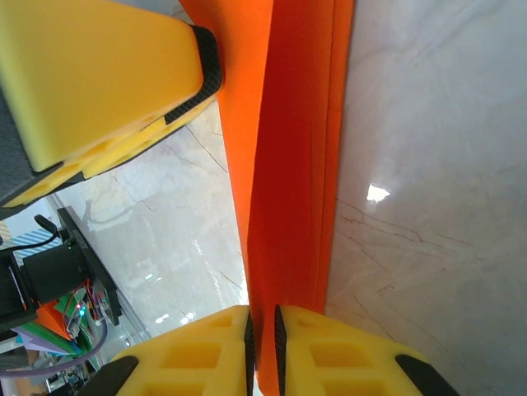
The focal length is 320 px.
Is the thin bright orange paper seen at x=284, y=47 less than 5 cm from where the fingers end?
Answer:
no
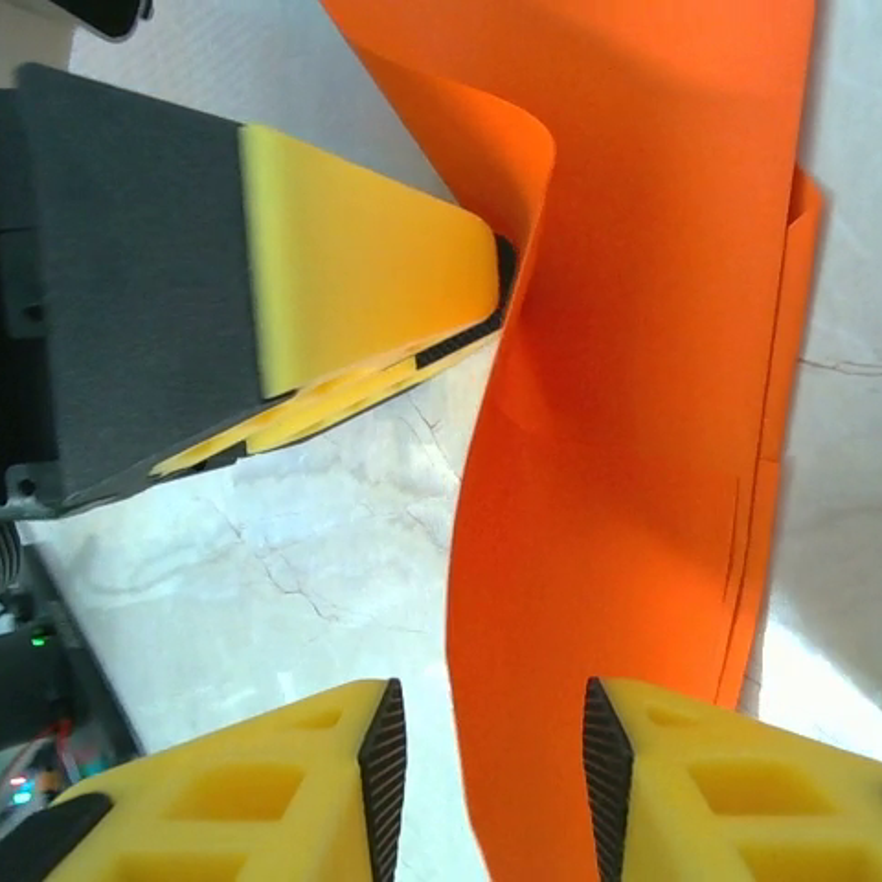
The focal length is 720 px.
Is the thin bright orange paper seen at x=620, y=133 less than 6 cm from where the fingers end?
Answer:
no
